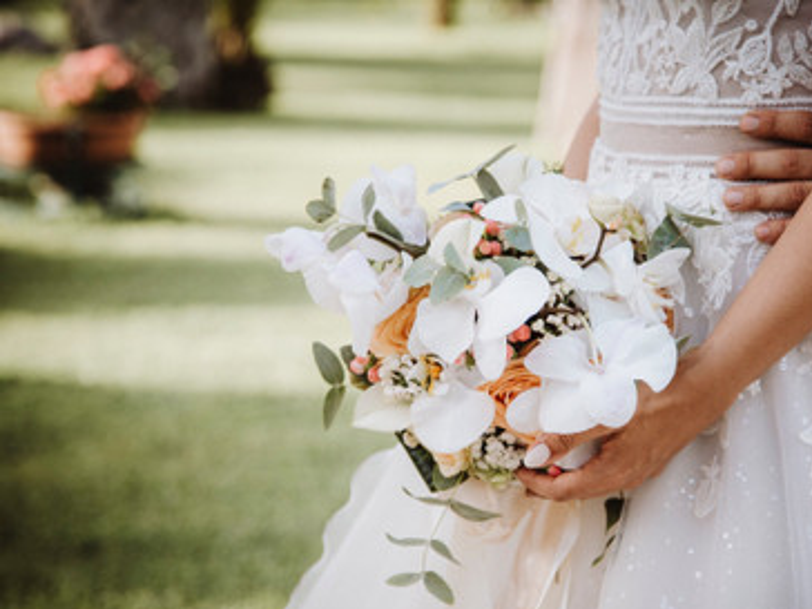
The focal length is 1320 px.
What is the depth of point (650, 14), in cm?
97.1
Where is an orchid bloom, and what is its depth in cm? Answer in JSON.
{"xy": [594, 378], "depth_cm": 82.2}
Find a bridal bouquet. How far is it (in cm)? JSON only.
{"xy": [489, 311], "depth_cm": 83.1}
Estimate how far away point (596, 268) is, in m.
0.87
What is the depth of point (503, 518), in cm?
96.2
